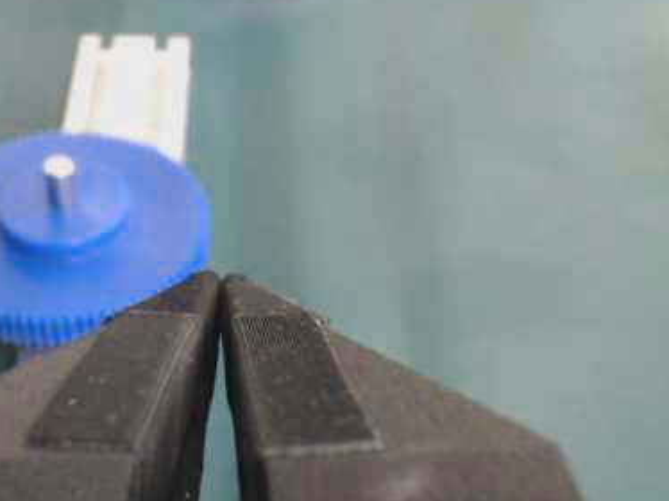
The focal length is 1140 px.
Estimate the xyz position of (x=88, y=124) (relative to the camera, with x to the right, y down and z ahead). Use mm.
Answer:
(-129, -66, 590)

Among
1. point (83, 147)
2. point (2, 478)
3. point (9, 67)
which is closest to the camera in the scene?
point (2, 478)

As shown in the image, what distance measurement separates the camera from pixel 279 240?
552mm

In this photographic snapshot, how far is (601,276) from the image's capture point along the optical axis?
551mm

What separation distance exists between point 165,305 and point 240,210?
0.42 meters

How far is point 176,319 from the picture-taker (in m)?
0.14

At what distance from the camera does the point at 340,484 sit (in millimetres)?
92

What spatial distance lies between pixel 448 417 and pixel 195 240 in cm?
36.8

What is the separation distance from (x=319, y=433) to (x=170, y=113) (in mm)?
517

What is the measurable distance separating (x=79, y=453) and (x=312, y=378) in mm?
29

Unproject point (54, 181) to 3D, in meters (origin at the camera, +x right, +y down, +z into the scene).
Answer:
(-0.113, -0.028, 0.455)

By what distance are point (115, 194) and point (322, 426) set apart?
1.250 ft

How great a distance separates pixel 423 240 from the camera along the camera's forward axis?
1.842 feet

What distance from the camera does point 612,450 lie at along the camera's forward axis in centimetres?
46.4

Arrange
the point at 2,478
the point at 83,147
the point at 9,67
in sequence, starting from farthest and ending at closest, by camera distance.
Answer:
the point at 9,67
the point at 83,147
the point at 2,478

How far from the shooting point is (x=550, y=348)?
0.51 m

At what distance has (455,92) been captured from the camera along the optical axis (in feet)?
2.19

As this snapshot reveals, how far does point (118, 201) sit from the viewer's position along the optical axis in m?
0.47

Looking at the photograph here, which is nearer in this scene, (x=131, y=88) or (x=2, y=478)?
(x=2, y=478)

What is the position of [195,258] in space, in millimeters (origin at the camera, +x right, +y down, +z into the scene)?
(-57, 3, 463)

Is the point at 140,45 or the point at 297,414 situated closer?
the point at 297,414

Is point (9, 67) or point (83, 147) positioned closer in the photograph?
point (83, 147)

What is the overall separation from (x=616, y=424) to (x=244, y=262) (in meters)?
0.18
